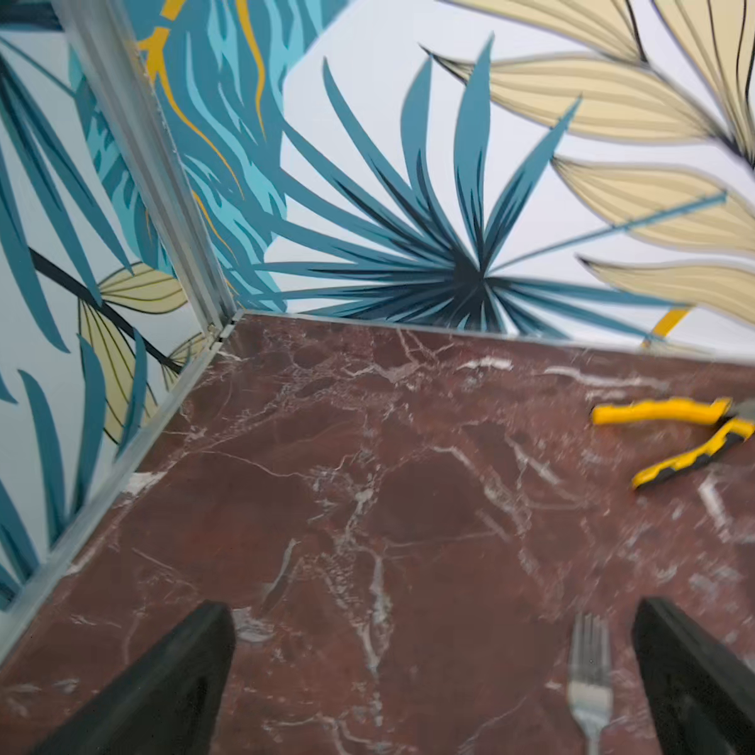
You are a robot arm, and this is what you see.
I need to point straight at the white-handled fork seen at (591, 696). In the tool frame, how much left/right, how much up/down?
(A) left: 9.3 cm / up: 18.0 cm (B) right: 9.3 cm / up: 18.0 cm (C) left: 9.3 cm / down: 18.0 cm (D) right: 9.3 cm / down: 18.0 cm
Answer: (D)
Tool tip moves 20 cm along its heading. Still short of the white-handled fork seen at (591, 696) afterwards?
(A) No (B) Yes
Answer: (A)
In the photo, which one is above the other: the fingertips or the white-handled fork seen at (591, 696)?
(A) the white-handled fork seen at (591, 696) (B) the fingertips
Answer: (B)
